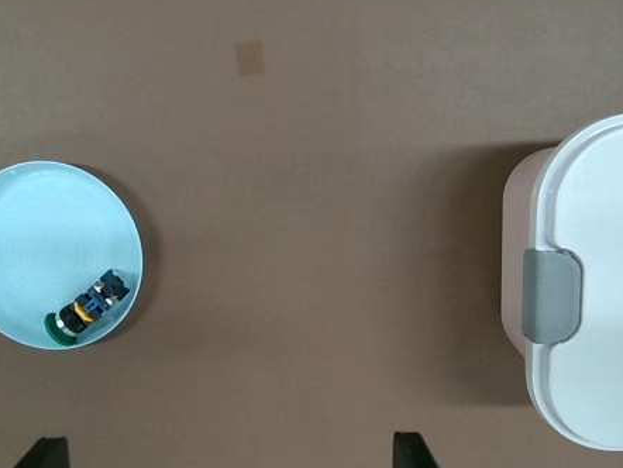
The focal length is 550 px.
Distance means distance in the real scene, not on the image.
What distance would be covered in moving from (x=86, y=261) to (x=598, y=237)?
1.437 feet

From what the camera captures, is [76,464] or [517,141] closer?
[517,141]

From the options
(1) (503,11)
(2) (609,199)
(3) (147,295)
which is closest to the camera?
(2) (609,199)

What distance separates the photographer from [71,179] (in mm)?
508

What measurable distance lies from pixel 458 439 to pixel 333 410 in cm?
12.9

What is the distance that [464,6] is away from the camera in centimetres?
49.0

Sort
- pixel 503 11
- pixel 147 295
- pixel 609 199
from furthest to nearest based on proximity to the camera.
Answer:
pixel 147 295 > pixel 503 11 > pixel 609 199

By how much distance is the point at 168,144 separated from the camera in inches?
19.94

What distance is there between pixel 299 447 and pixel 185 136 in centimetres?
33.2

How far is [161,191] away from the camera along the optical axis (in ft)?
1.69

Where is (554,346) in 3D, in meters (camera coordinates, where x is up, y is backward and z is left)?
(-0.076, -0.382, -0.164)

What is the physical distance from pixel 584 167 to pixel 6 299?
0.52 metres

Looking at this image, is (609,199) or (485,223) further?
(485,223)

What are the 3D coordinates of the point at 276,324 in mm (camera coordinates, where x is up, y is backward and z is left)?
(-89, -536, 35)

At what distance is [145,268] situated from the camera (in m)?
0.53

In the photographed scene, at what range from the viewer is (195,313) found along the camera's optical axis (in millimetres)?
534

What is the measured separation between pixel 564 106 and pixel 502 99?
55 mm

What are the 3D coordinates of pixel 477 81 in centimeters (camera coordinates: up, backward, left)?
(13.7, -50.0, -14.7)

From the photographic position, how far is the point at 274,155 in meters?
0.51

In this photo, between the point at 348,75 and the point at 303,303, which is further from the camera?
the point at 303,303

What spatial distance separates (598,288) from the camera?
376 millimetres

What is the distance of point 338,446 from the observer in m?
0.56

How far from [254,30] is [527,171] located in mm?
263
